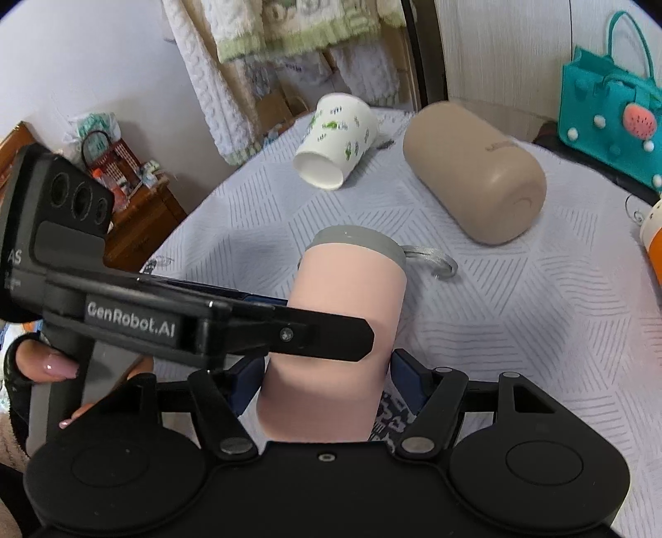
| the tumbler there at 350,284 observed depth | 12.8 cm |
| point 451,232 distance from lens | 21.8 cm |
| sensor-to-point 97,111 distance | 81.4 cm |
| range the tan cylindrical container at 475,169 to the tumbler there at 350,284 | 11.7 cm |
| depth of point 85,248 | 12.5 cm |
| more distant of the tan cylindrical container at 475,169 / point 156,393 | the tan cylindrical container at 475,169 |
